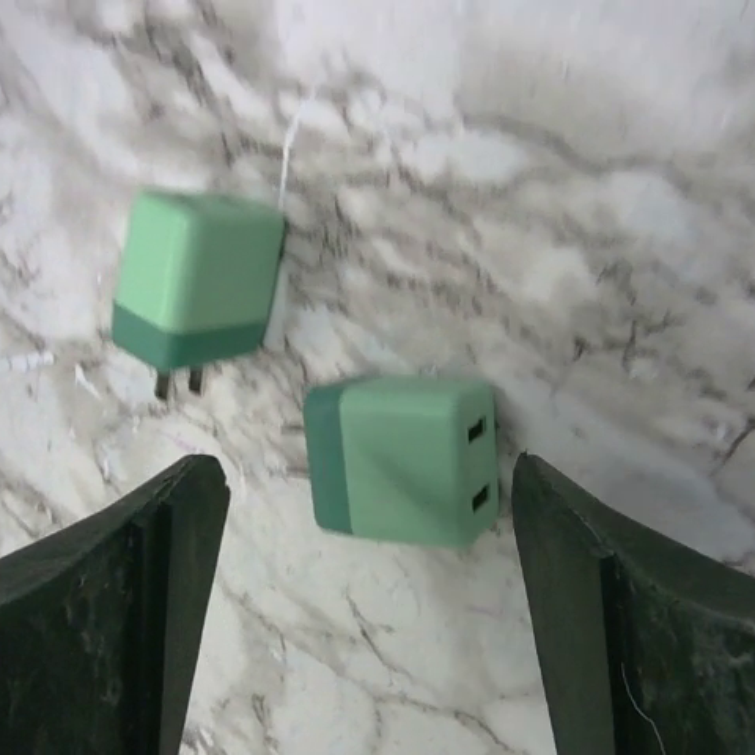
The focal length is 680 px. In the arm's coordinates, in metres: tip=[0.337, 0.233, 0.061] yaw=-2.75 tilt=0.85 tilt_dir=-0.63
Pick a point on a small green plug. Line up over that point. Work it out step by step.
Small green plug: at (401, 431)
Spot straight below the gripper: (412, 445)
Error right in the image: about -0.003 m
Error up in the image: about 0.003 m
Image right, in the arm's axes = (cos(yaw), sin(yaw)) = (cos(-2.75), sin(-2.75)) = (-0.924, -0.382)
Image up, in the arm's axes = (-sin(yaw), cos(yaw)) = (0.382, -0.924)
Move = error right * image right + error up * image up = -0.003 * (-0.924, -0.382) + 0.003 * (0.382, -0.924) = (0.004, -0.002) m
Target = tip + move = (0.337, 0.233) + (0.004, -0.002) = (0.341, 0.231) m
Distance to move = sqrt(0.004^2 + (-0.002)^2) = 0.004 m
Already lined up (within 0.02 m)? 0.004 < 0.02, so yes
